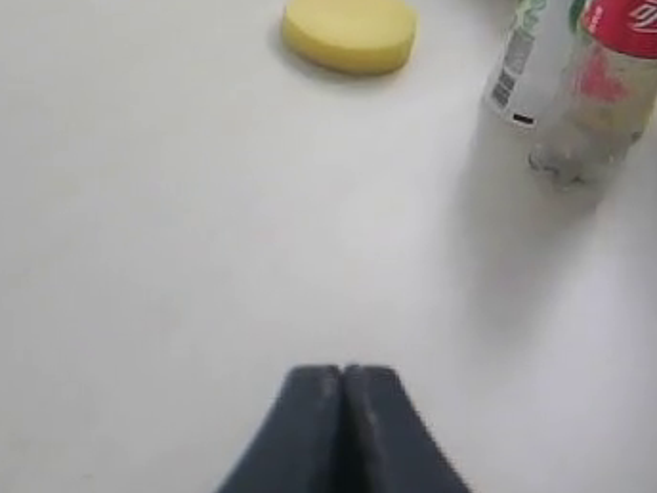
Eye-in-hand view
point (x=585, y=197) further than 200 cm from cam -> no
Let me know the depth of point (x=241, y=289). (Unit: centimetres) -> roughly 52.7 cm
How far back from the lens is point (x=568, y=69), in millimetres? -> roughly 624 mm
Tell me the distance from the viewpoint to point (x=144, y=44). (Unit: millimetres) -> roughly 686 mm
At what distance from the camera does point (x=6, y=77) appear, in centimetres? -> roughly 62.9 cm
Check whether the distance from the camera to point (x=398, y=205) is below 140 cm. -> yes
